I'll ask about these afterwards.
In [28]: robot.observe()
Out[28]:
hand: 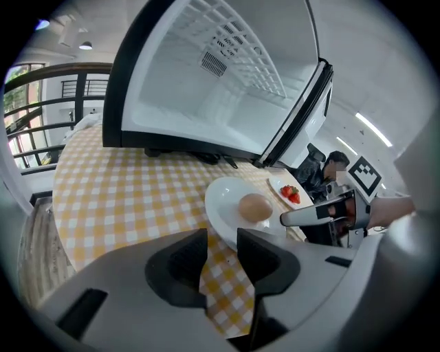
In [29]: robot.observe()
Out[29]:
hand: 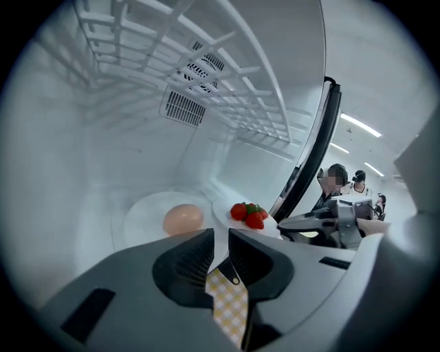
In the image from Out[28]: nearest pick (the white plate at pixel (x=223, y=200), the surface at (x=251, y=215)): The surface at (x=251, y=215)
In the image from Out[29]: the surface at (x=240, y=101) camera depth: 13.4 cm
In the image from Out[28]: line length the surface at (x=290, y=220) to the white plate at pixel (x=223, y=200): 11.9 cm
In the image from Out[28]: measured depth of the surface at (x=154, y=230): 8.8 cm
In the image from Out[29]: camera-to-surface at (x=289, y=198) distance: 25.1 cm
